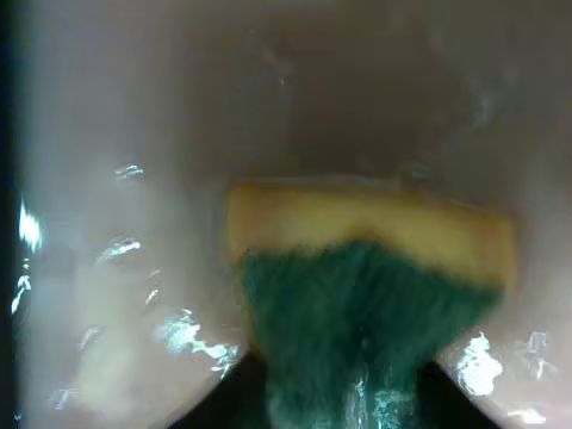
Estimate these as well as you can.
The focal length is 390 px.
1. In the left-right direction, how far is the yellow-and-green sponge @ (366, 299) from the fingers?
0.6 centimetres to the right.
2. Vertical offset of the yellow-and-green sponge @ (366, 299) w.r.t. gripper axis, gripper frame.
2.2 centimetres up.
